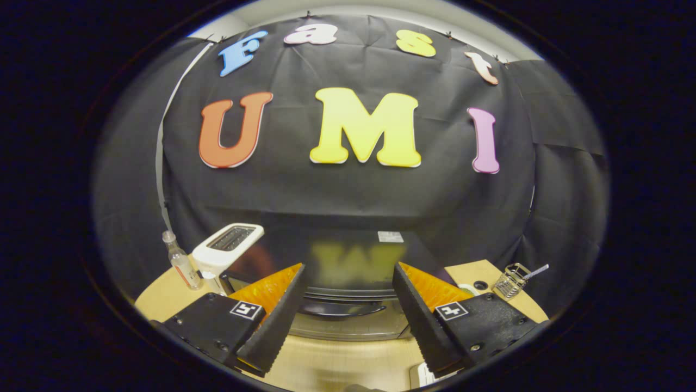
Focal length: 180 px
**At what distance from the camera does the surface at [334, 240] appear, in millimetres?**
I'd say 306 millimetres.

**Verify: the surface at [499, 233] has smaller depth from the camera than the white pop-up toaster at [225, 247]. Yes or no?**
no

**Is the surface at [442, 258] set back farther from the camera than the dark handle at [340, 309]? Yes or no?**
yes

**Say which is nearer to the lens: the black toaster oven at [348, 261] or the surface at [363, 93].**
Should be the black toaster oven at [348, 261].

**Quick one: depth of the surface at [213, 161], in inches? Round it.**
18 inches.

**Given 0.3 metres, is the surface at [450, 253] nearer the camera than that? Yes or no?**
no

